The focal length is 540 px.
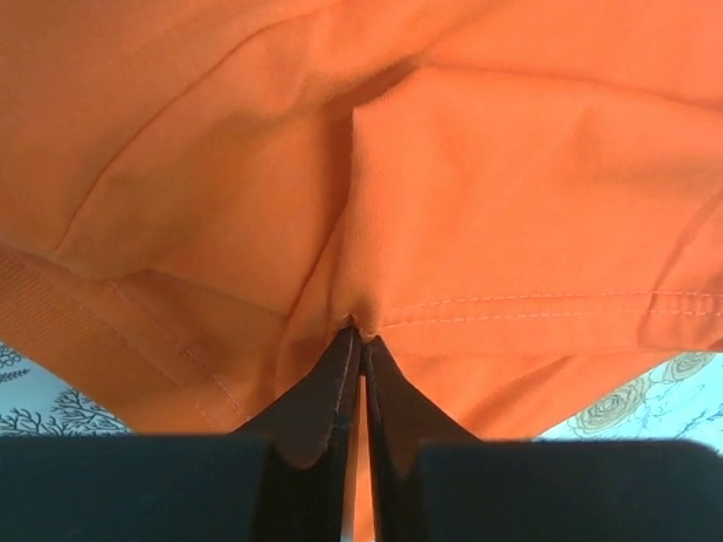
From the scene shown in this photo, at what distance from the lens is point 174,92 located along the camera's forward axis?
0.093m

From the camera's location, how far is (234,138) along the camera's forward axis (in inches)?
4.01

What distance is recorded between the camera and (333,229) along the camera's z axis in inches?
5.20

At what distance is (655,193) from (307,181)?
0.097 meters

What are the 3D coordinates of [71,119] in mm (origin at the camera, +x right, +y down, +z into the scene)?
(-50, -26, 92)

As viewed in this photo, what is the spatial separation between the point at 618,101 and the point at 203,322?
0.377ft

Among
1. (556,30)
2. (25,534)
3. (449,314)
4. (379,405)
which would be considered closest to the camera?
(25,534)

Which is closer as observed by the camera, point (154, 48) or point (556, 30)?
point (154, 48)

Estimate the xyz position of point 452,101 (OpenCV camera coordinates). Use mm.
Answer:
(19, -35, 113)

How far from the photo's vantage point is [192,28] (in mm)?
92

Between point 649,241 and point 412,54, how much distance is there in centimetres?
9.5

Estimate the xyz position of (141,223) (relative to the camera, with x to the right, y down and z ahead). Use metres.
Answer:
(-0.042, -0.009, 0.103)

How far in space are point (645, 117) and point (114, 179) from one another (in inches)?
4.70

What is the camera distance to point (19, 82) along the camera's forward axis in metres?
0.089

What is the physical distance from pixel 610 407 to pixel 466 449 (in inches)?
8.93

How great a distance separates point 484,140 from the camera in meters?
0.121

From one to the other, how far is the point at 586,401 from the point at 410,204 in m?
0.114

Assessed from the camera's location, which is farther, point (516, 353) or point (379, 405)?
point (516, 353)

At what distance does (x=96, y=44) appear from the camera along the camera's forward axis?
90mm

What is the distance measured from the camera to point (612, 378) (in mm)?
187

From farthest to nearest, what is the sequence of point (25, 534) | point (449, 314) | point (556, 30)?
point (449, 314)
point (556, 30)
point (25, 534)

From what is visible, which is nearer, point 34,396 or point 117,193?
point 117,193

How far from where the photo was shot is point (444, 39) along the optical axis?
0.113 meters
